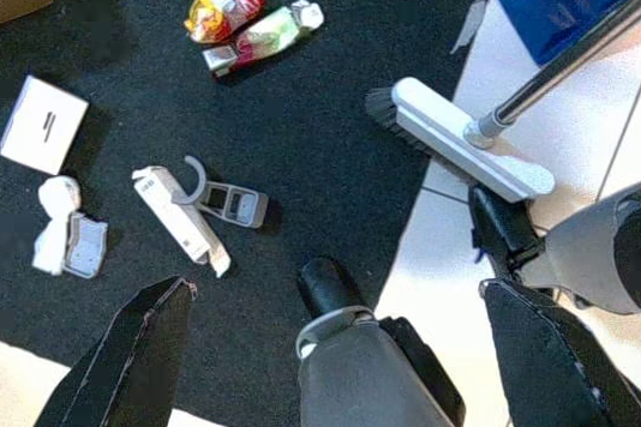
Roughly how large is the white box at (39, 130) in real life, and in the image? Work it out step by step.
Real size ≈ 10.4 cm
Opposite edges: (24, 166), (59, 88)
Size in the image = sqrt((59 - 24)^2 + (166 - 88)^2) = 85 px
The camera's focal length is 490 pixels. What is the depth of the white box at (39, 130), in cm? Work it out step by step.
Depth = focal length * real size / size in the image = 490 * 10.4 / 85 = 60.0 cm
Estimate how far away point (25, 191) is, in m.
0.653
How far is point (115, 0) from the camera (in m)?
0.632
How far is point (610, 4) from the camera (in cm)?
61.4
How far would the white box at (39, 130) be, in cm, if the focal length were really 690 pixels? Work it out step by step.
Depth = focal length * real size / size in the image = 690 * 10.4 / 85 = 84.4 cm
